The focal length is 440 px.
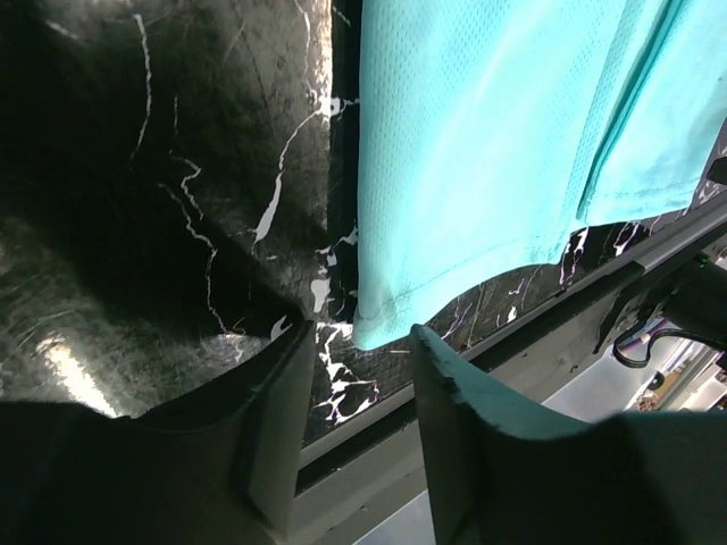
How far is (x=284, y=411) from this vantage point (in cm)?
9.7

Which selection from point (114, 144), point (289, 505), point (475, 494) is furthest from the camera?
point (289, 505)

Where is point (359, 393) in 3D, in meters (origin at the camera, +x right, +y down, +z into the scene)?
(-0.003, 0.053, 0.200)

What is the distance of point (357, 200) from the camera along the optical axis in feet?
0.429

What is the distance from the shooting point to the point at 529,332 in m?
0.294

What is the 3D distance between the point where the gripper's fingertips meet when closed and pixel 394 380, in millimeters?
73

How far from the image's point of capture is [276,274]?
0.425 feet

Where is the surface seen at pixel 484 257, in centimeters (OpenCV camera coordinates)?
(4.7, -0.8, 17.6)

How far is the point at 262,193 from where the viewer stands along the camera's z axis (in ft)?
0.364

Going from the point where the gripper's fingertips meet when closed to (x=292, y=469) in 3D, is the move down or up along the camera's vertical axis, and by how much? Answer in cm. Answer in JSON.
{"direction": "down", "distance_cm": 2.9}

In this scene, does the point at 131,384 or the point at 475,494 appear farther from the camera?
the point at 131,384

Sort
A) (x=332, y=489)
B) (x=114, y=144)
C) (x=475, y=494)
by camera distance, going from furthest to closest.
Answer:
(x=332, y=489) > (x=114, y=144) > (x=475, y=494)

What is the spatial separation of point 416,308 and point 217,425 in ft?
0.358

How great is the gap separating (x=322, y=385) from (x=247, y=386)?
0.093 metres

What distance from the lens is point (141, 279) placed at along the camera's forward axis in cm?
10.5

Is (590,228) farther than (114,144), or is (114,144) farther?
(590,228)

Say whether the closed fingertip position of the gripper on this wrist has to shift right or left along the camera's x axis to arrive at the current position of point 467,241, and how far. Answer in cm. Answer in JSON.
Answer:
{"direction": "right", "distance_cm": 4.0}

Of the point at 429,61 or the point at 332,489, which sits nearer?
the point at 429,61

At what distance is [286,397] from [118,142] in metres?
0.063

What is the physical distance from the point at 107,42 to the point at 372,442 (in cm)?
21.8

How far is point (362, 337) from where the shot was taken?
0.520 ft

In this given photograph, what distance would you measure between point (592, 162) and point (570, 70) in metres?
0.056

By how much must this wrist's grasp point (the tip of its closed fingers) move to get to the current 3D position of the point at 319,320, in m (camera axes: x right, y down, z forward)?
(-0.014, -0.004, 0.004)

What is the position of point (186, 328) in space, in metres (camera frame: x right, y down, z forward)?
(-0.049, 0.014, 0.122)

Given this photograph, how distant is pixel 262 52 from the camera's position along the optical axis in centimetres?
9.1

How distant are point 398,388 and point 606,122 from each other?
150mm

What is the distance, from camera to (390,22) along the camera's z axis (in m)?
0.096
